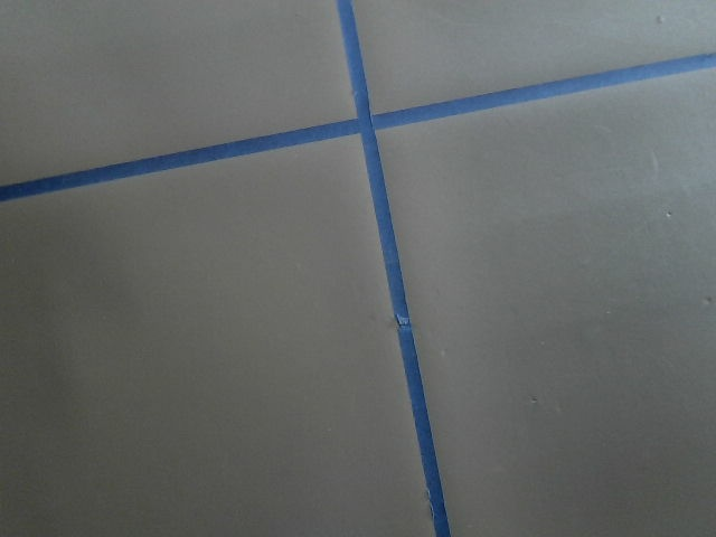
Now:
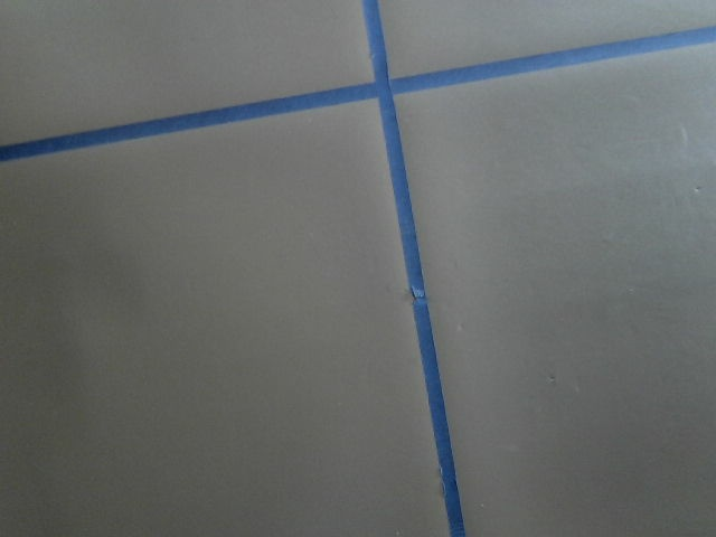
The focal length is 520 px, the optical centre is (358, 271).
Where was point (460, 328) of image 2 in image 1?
[444, 353]
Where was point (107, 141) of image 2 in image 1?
[102, 179]
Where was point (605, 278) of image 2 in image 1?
[583, 301]
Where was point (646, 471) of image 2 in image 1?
[629, 489]
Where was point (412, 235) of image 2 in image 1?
[395, 264]
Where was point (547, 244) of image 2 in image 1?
[526, 270]
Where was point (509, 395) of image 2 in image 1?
[493, 417]
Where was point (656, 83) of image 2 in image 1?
[626, 114]
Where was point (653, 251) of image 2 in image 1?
[629, 274]
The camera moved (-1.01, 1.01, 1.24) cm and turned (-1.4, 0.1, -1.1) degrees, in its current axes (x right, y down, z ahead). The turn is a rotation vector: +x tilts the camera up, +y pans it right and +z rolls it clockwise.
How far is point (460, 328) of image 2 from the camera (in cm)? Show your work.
In image 1: (444, 353)
Lens distortion: small
Without the rotation = (444, 353) rotated by (1.4, -0.1, 1.1) degrees = (441, 342)
Parallax in x = 441 - 460 = -19 px
Pixels from centre = 441 - 358 = 83 px
Depth = (focal length * move right - pixels from centre * move ahead) / parallax = (520 * (-1.01) - 83 * 1.24) / (-19) = (-525.2 - 102.92) / (-19) = -628.12 / (-19) = 33.1 cm
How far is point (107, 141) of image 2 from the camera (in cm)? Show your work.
In image 1: (102, 179)
Lens distortion: small
Without the rotation = (102, 179) rotated by (1.4, -0.1, 1.1) degrees = (102, 161)
Parallax in y = 161 - 141 = 20 px
Pixels from centre = 161 - 271 = -110 px
Depth = (focal length * move down - pixels from centre * move ahead) / parallax = (520 * 1.01 - (-110) * 1.24) / 20 = (525.2 - (-136.4)) / 20 = 661.6 / 20 = 33.1 cm
